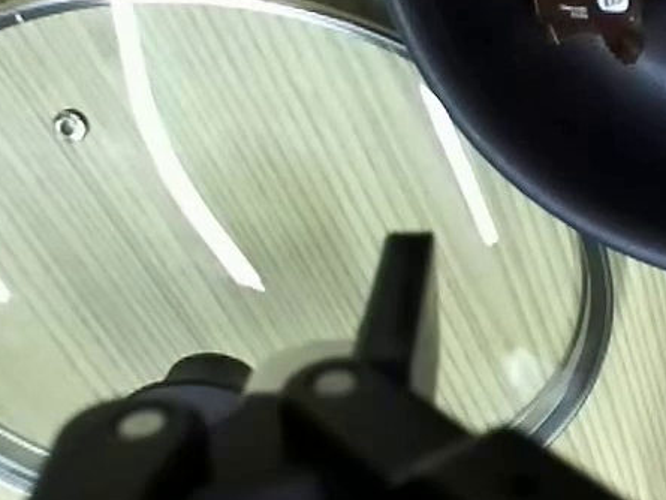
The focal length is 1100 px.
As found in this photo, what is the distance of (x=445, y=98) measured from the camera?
0.915 feet

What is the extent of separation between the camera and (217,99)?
369mm

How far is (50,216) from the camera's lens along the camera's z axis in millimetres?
413

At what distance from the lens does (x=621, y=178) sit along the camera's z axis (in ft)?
1.022

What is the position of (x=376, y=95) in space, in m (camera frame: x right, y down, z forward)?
(0.014, -0.051, 0.360)

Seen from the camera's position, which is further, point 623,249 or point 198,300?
point 198,300

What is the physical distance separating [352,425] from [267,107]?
26.6 cm

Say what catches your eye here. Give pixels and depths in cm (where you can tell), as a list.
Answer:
- glass lid [279,142]
- frying pan [638,174]: 31.5 cm

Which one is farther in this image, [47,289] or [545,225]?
[47,289]

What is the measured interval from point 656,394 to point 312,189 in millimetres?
175

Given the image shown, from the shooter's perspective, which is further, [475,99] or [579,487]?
[475,99]

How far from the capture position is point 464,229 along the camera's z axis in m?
0.399

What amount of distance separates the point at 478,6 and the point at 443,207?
0.113 metres

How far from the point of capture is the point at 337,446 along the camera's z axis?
11.0 centimetres

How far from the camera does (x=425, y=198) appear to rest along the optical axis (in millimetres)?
391

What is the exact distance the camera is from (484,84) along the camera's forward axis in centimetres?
28.9

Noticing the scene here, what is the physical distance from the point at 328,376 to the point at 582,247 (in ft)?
0.956

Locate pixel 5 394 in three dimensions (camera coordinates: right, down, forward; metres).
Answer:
(-0.131, 0.058, 0.485)
